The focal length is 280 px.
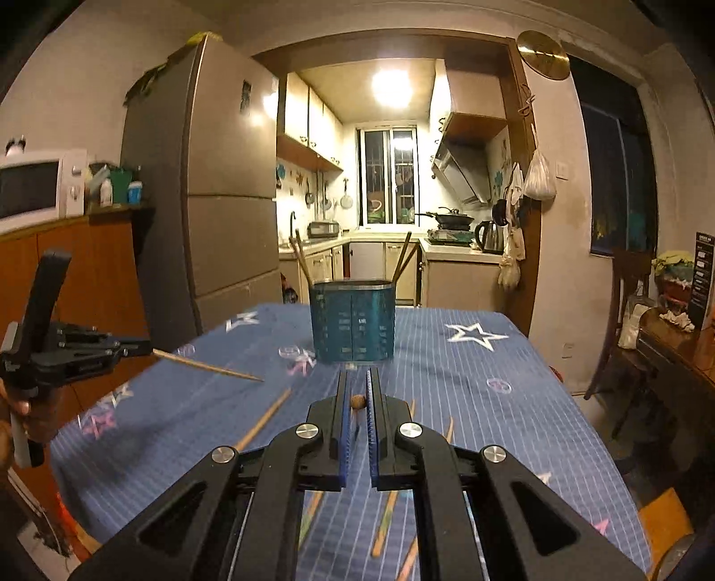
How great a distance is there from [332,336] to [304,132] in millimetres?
2146

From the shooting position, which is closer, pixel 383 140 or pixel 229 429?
pixel 229 429

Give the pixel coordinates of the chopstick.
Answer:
[210,367]

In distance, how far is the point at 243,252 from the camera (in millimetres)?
1047

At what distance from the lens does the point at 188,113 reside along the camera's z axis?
641 mm

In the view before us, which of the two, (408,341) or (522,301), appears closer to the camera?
(408,341)

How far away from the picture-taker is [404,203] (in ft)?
11.13

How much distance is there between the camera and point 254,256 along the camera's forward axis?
1.12 meters

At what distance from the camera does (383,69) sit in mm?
1688

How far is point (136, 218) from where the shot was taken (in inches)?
32.75

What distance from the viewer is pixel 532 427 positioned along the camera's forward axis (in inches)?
11.05

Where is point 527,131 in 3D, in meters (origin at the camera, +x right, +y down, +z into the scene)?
(0.863, -0.875, 0.985)

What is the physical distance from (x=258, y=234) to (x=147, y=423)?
38.55 inches

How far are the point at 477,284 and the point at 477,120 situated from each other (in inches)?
41.61

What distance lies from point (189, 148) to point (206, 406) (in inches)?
32.03

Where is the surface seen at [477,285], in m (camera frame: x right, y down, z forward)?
(0.729, -0.113, 1.539)

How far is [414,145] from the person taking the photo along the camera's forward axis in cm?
311.0

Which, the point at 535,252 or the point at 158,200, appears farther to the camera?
the point at 535,252
